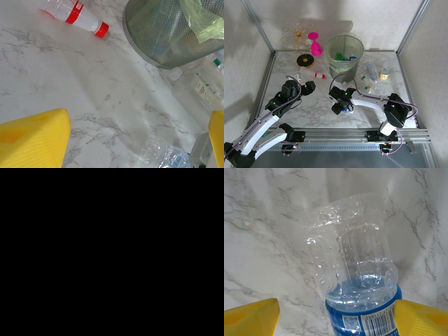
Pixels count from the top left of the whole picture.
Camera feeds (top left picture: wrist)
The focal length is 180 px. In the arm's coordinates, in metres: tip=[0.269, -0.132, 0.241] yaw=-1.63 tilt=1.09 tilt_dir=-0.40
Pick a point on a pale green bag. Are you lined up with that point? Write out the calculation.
Pale green bag: pixel (222, 20)
Where the gripper would land if lowered straight down: (56, 140)
Gap right in the image ~ 0.151 m
Gap up in the image ~ 0.152 m
Image right, in the arm's axes = (cos(yaw), sin(yaw)) = (cos(-1.63), sin(-1.63)) = (-0.059, -0.998)
Image up, in the arm's axes = (-sin(yaw), cos(yaw)) = (0.998, -0.059)
Move = gap right * image right + gap up * image up = 0.151 * (-0.059, -0.998) + 0.152 * (0.998, -0.059) = (0.143, -0.160) m
Target = tip + move = (0.269, -0.132) + (0.143, -0.160) = (0.412, -0.292) m
Distance to move = sqrt(0.143**2 + (-0.160)**2) = 0.215 m
Lined up (within 0.02 m)? 0.215 >= 0.02, so no
